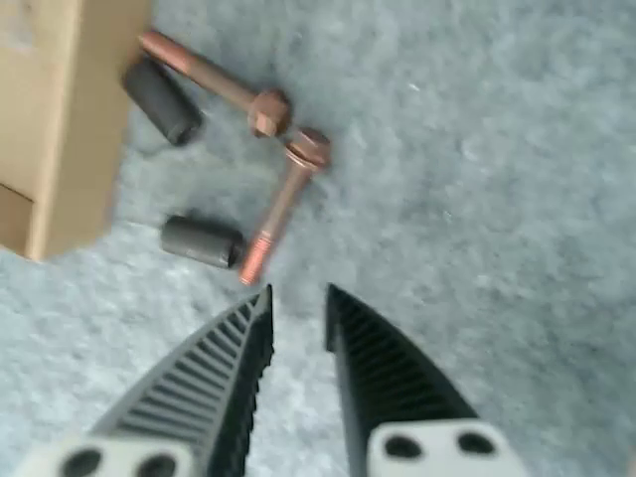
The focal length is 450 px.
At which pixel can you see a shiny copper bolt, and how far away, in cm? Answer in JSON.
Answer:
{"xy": [283, 203], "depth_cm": 18.5}

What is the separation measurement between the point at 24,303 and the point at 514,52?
27.5cm

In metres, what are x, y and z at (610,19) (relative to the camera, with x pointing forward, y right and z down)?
(0.144, 0.095, -0.072)

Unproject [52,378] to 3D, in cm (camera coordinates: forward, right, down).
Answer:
(26.7, -15.6, 8.1)

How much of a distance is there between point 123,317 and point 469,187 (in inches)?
7.25

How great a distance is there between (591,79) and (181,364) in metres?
0.154

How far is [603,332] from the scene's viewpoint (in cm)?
16.8

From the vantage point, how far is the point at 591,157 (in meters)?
0.155

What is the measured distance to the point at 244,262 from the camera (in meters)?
0.203

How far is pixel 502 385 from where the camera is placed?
18.4cm

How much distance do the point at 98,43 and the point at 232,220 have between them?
8.9 centimetres

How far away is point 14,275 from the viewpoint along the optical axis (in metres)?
0.255

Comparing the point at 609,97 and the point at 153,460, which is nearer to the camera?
the point at 153,460

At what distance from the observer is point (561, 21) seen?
148 millimetres

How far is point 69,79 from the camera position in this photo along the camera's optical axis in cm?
18.0

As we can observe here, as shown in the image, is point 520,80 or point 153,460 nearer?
point 153,460

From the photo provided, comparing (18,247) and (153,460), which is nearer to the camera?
(153,460)

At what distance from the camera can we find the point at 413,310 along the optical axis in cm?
18.6
